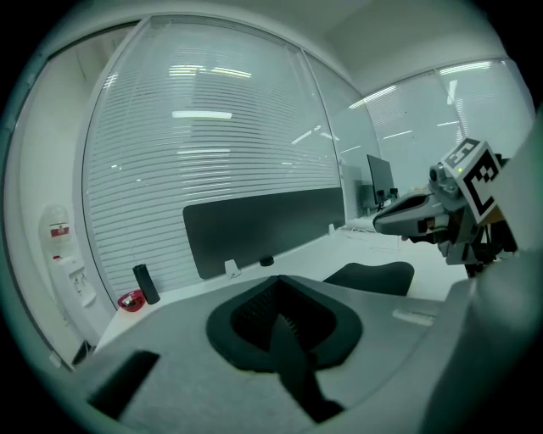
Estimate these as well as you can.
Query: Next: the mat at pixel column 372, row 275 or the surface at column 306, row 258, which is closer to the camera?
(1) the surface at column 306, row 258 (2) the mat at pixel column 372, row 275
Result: 2
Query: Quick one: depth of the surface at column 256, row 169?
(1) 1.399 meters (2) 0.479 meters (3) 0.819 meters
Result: 2
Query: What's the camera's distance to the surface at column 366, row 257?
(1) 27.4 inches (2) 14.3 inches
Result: 2
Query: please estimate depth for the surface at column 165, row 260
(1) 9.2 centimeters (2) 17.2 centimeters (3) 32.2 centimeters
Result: 3
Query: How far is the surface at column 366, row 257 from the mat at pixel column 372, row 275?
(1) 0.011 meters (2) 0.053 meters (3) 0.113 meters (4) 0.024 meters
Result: 3
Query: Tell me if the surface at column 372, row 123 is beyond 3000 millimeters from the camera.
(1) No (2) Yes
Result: 1
